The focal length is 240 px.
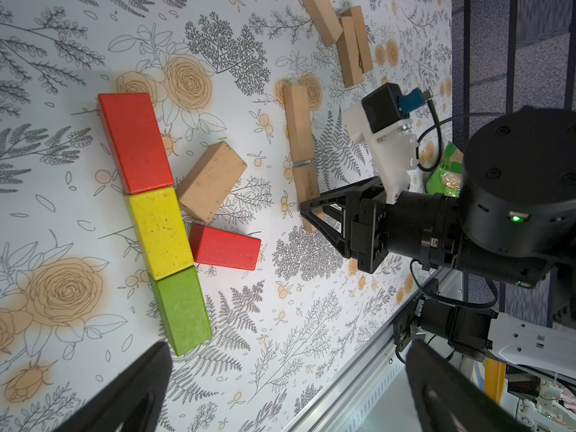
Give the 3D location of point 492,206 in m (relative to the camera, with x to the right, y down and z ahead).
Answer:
(0.117, -0.005, 0.141)

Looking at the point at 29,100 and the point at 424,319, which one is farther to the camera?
the point at 424,319

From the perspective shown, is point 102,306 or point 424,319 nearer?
point 102,306

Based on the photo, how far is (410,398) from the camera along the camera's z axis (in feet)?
1.78

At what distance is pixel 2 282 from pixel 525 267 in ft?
1.13

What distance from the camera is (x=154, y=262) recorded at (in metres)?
0.17

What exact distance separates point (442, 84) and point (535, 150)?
521 millimetres

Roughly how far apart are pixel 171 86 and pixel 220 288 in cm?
17.3

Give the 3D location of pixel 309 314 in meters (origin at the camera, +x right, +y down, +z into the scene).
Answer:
(0.028, 0.121, 0.320)

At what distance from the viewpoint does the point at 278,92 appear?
265mm

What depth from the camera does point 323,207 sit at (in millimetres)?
289

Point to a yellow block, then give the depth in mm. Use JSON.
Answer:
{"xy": [160, 231], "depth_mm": 172}

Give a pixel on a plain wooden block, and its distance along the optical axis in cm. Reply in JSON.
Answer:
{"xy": [210, 181], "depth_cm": 19.3}

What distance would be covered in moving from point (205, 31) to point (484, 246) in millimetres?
272

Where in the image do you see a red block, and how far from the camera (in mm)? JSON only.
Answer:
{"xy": [134, 142], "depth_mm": 158}

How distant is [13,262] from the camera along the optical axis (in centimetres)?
14.7

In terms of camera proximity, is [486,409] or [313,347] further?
[313,347]

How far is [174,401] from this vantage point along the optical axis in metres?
0.22

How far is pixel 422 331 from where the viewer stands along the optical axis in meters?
0.52

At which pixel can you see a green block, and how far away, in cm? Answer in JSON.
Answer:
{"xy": [181, 309], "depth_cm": 18.5}

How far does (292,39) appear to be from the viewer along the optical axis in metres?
0.27
